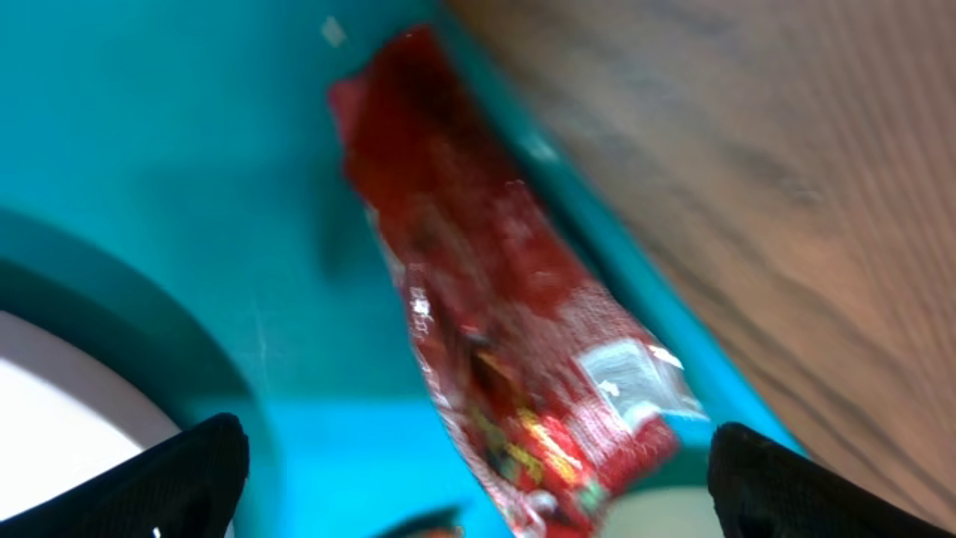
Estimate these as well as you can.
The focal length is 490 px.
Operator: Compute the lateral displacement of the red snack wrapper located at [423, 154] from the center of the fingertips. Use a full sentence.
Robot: The sideways correction needed to align the end effector with the red snack wrapper located at [423, 154] is 1.1 centimeters to the left.
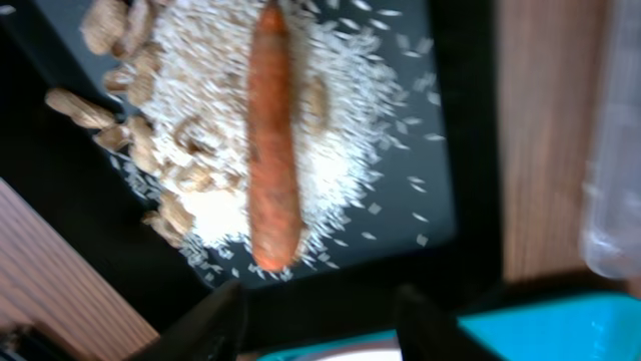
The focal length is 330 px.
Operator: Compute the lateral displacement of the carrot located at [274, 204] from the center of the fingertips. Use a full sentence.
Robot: The sideways correction needed to align the end effector with the carrot located at [274, 204] is 2.0 centimeters to the left.
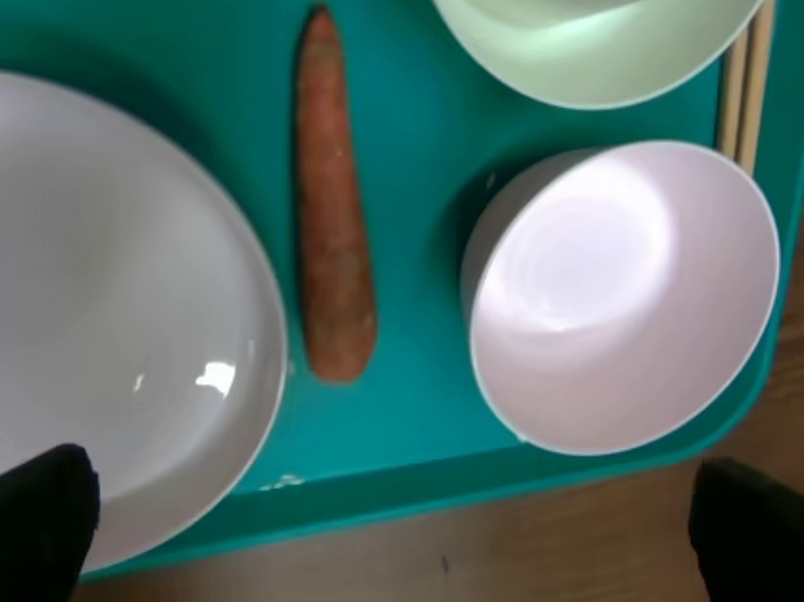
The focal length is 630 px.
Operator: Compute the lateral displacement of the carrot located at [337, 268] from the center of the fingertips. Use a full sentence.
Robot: The sideways correction needed to align the end effector with the carrot located at [337, 268] is 1.9 centimeters to the left.
